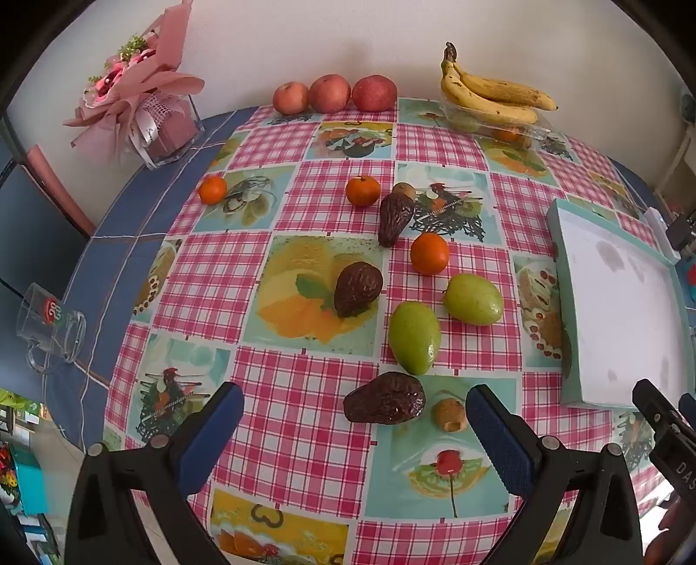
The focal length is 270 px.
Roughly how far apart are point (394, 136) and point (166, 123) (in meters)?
0.42

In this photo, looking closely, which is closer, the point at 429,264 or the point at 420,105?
the point at 429,264

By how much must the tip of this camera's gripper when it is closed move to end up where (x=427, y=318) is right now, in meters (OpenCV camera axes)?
(0.053, -0.026, 0.053)

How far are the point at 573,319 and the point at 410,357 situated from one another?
154 millimetres

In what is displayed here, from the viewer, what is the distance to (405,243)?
0.25 metres

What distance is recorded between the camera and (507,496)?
14.4cm

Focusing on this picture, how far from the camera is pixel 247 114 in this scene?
43.5 cm

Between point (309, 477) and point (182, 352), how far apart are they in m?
0.17

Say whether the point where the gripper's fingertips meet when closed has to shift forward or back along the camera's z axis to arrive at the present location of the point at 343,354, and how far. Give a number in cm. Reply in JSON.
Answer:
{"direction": "forward", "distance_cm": 7.9}

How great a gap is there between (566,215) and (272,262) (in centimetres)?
35.2

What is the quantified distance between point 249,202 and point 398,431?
29.9 centimetres

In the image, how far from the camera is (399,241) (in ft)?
0.83

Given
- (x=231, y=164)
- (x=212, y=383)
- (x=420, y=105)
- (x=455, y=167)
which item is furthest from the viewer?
(x=420, y=105)

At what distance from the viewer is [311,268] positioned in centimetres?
24.7

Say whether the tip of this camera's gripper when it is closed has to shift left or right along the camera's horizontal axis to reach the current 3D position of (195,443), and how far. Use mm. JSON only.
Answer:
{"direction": "left", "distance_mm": 48}

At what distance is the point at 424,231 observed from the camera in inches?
10.06

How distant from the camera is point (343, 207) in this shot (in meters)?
0.28

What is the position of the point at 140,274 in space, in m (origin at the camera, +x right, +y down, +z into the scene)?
(-0.280, -0.041, 0.270)

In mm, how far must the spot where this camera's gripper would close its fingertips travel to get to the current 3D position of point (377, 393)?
50

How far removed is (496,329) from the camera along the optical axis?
207mm

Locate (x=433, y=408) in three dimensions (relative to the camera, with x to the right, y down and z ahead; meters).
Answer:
(0.061, 0.078, 0.185)

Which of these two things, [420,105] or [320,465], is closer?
[320,465]

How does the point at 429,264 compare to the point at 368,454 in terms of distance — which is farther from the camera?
the point at 429,264

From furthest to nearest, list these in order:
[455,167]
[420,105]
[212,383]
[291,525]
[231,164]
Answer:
[420,105], [231,164], [455,167], [212,383], [291,525]

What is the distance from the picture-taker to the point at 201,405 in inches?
7.79

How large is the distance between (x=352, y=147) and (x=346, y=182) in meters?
0.07

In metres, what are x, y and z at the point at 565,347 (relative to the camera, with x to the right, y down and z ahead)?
(0.191, 0.037, 0.181)
